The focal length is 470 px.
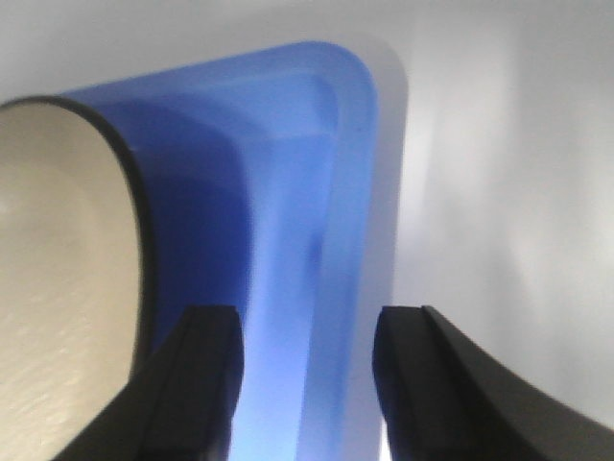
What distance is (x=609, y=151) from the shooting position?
6.48 inches

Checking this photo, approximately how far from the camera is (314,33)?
0.776 feet

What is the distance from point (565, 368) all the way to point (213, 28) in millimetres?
235

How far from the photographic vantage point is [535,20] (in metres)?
0.19

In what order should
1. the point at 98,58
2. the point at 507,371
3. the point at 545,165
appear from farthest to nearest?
the point at 98,58, the point at 545,165, the point at 507,371

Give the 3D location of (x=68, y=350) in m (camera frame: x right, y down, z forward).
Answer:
(-0.102, 0.058, 0.204)

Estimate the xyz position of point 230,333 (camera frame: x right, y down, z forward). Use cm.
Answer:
(-1.5, 2.4, 9.5)

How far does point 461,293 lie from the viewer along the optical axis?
0.17 metres

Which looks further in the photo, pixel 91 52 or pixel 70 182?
pixel 91 52

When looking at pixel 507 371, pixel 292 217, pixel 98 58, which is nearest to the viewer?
pixel 507 371

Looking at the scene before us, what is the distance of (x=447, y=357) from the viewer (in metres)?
0.09

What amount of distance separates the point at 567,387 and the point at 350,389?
0.220 ft

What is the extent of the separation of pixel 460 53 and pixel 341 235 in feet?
0.32

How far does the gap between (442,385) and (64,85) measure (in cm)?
31.0

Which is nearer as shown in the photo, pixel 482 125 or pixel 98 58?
pixel 482 125

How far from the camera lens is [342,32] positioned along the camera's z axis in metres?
0.23

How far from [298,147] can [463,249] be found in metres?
0.08

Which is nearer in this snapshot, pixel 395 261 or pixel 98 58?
pixel 395 261

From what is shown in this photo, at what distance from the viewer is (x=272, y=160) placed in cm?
21.6

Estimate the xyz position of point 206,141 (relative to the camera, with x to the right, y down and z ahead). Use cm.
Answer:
(-4.9, -3.6, 23.2)

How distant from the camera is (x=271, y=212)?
20.9 centimetres

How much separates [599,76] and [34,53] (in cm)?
35.2

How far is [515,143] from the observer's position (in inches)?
7.07
